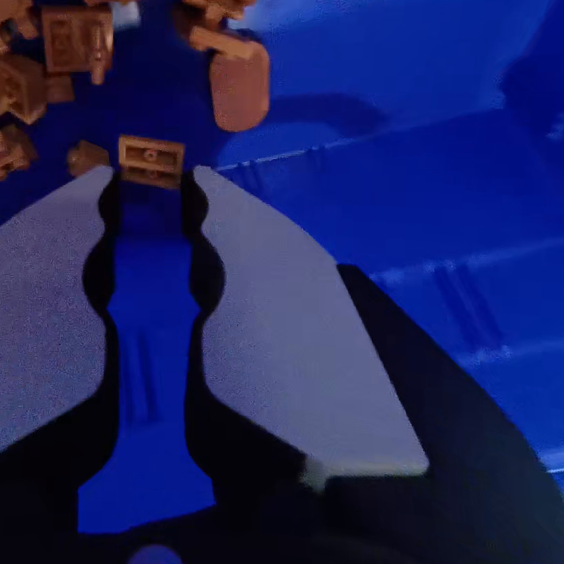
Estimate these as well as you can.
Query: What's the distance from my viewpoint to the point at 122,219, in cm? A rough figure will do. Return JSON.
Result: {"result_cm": 17}
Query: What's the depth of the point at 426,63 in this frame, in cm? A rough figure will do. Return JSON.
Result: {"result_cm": 16}
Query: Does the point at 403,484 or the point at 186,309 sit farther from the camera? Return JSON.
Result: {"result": "point at 186,309"}
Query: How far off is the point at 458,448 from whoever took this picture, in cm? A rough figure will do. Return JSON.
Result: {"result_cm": 8}
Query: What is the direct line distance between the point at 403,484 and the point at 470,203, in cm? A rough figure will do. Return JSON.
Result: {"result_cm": 12}
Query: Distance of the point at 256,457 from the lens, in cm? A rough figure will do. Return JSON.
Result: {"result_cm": 7}
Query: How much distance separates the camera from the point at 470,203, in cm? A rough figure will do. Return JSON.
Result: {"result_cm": 17}
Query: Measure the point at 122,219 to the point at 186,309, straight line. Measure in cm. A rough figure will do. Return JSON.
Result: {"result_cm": 4}
